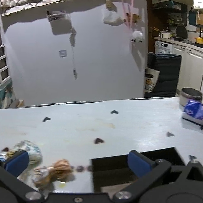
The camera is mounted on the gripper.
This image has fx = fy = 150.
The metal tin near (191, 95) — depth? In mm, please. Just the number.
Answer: 572
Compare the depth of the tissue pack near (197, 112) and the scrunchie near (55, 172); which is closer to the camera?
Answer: scrunchie
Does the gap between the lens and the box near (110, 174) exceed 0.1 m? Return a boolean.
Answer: true
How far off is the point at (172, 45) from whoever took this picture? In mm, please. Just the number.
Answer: 2375
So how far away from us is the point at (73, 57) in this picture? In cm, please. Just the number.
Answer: 114.7
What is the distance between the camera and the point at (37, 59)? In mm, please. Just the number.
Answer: 1109
